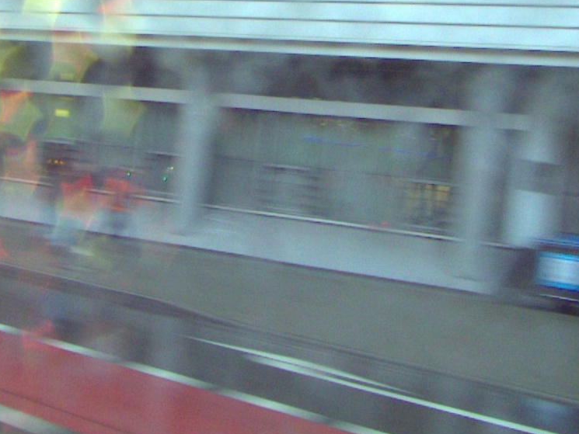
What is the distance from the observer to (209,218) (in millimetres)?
16982

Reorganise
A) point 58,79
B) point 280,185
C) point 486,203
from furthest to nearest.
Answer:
point 58,79 > point 280,185 > point 486,203

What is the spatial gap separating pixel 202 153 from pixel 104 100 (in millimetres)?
3254

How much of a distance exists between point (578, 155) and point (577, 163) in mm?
165

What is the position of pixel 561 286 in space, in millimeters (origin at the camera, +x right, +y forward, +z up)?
(4812, 14663, -1193)

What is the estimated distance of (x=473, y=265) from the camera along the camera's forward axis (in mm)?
15106

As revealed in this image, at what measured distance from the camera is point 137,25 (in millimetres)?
16577

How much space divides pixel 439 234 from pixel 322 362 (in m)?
3.56

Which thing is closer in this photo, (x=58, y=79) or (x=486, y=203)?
(x=486, y=203)

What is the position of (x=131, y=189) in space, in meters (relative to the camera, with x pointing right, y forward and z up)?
(-3.14, 14.90, 0.53)

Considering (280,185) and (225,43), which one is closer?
(225,43)

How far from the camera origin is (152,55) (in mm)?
17727

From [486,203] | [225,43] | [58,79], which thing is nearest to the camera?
[486,203]

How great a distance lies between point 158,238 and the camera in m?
16.7

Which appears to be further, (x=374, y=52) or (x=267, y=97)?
(x=267, y=97)

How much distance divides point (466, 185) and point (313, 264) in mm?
3290

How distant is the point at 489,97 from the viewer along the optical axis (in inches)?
593

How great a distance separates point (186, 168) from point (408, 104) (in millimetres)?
4849

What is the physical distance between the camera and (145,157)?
17812 mm

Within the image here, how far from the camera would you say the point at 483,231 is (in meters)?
15.1

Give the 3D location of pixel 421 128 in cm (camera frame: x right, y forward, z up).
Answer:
(267, 1640, 177)

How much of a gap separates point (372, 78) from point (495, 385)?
9122 mm

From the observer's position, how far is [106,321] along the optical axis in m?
14.8
